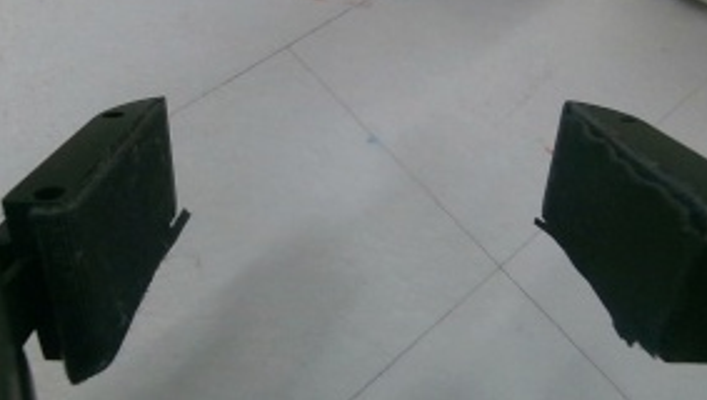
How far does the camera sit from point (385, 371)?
130 millimetres

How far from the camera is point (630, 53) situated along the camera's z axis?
181 mm

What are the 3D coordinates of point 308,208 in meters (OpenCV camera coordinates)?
(-0.012, 0.002, 0.146)

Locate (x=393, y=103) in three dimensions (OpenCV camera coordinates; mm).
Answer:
(12, -29, 163)

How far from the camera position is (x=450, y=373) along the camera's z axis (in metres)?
0.131

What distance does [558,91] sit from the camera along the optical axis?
17.2 cm

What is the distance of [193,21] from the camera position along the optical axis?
170mm

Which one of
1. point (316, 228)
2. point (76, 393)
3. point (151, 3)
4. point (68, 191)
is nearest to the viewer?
point (68, 191)

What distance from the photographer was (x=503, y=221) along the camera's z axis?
15.0 centimetres

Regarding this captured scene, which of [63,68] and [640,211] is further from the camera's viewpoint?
[63,68]

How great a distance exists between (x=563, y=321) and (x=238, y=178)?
0.092 m

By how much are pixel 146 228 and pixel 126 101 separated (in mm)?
78

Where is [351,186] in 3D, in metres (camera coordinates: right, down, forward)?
(-0.001, -0.004, 0.150)

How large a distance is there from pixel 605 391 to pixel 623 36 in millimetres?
117

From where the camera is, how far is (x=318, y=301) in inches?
5.33

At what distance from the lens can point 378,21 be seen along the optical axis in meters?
0.177

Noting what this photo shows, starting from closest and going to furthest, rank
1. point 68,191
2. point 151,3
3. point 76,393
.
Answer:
point 68,191
point 76,393
point 151,3

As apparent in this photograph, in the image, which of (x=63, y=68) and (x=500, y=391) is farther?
(x=63, y=68)

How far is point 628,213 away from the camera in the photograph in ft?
0.282

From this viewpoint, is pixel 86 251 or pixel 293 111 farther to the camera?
pixel 293 111

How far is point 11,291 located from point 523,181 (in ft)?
0.422

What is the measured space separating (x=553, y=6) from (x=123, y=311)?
0.169 meters

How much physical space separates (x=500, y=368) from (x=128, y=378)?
0.287 ft
